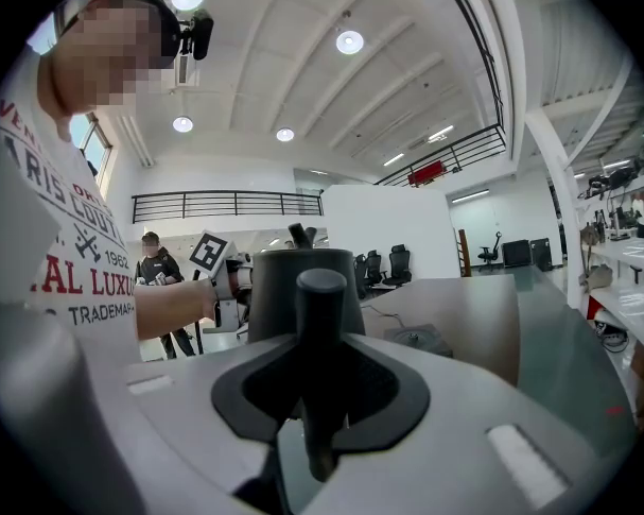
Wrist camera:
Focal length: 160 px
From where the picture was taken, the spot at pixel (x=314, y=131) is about 4.703 metres away.
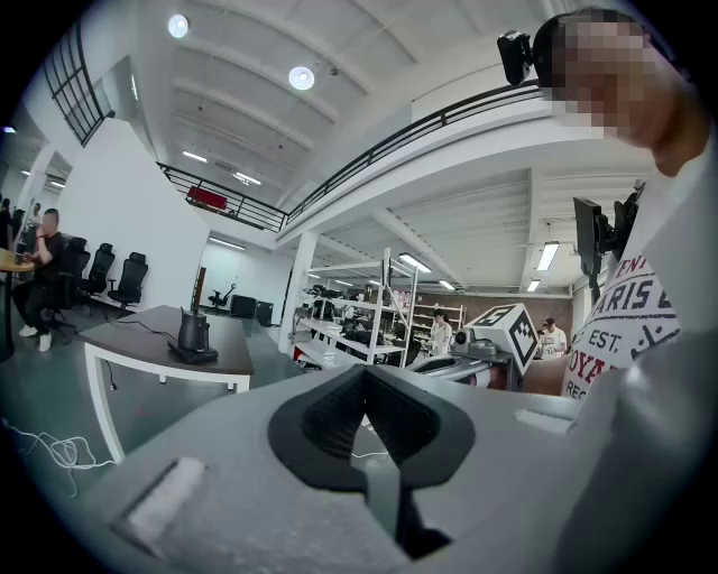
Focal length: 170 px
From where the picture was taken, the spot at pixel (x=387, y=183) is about 1.556 metres away.
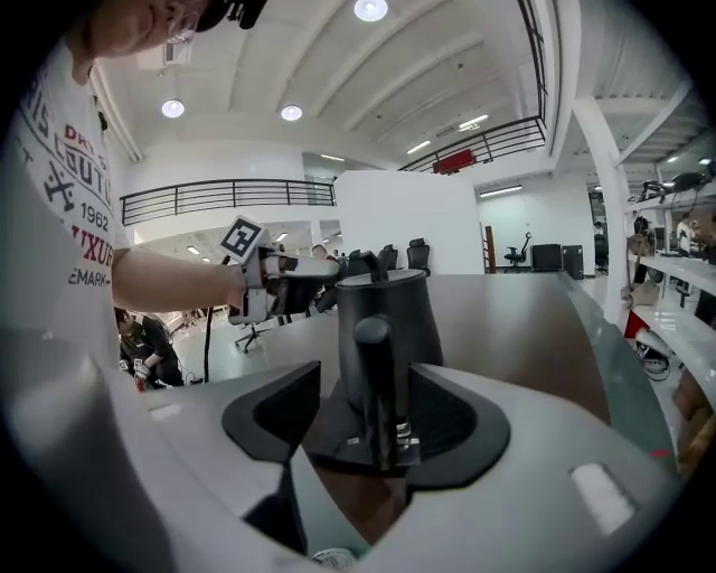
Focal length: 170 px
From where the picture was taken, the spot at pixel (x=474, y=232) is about 2.235 metres away.
